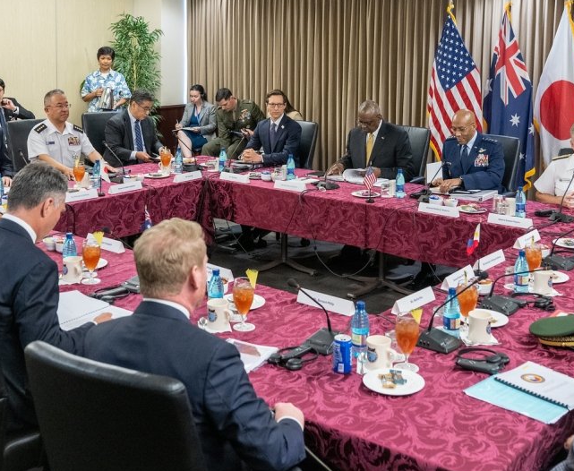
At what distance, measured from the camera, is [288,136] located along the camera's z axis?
6.32 meters

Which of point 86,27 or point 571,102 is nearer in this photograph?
point 571,102

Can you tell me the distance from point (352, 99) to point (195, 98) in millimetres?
1654

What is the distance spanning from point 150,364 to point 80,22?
797cm

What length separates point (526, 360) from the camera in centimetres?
228

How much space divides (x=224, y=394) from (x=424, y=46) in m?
6.35

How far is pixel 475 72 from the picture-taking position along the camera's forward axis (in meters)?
6.74

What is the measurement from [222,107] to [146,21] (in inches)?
89.1

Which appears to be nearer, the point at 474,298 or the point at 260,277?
the point at 474,298

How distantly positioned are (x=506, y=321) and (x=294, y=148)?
12.9 ft

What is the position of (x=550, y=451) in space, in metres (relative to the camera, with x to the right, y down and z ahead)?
(0.66, 0.54, 1.97)

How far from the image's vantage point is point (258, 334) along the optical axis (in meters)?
2.51

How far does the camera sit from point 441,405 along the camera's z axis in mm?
1989

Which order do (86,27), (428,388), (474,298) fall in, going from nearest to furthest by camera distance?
(428,388) < (474,298) < (86,27)

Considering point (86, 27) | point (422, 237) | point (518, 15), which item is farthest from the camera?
point (86, 27)

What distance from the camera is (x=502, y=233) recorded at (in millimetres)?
4123

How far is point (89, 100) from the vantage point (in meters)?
8.65

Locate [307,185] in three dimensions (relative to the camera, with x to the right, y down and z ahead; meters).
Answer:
(0.14, -0.33, 5.20)

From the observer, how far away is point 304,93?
8.44 metres

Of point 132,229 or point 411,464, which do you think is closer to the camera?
point 411,464

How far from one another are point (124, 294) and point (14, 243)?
27.3 inches

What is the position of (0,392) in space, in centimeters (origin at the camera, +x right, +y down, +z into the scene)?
(-75, 41, 209)

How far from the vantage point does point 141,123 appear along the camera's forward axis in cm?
632
